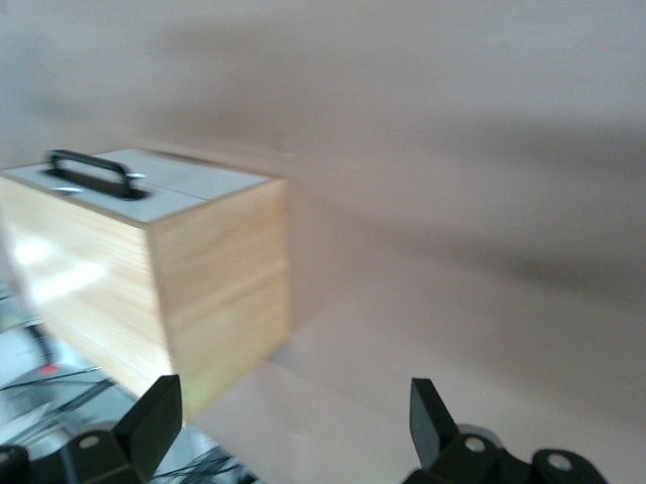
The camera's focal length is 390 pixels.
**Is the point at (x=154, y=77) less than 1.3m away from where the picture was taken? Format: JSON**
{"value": true}

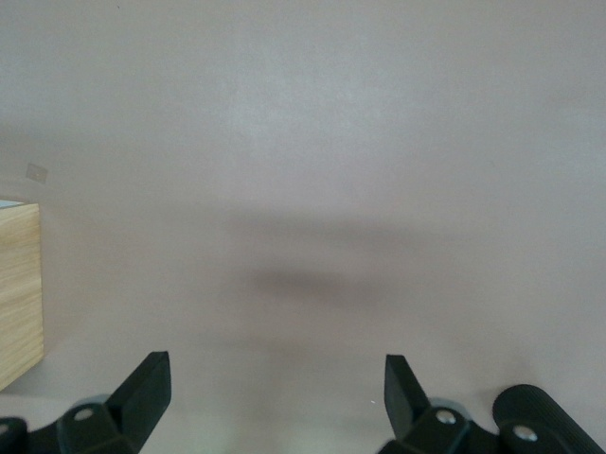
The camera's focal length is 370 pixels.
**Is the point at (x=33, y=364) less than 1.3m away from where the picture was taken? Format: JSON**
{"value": true}

